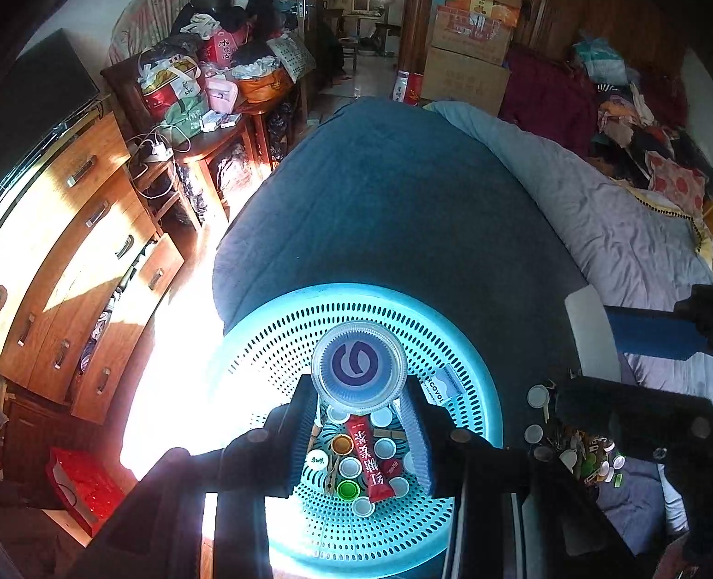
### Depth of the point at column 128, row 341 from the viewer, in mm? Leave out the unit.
816

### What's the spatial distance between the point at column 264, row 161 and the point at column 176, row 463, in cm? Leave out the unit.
162.8

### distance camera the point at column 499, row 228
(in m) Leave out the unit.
0.626

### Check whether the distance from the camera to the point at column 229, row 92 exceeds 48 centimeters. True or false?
True.

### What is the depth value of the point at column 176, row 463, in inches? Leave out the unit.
2.3

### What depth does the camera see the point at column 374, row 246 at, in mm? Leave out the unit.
553

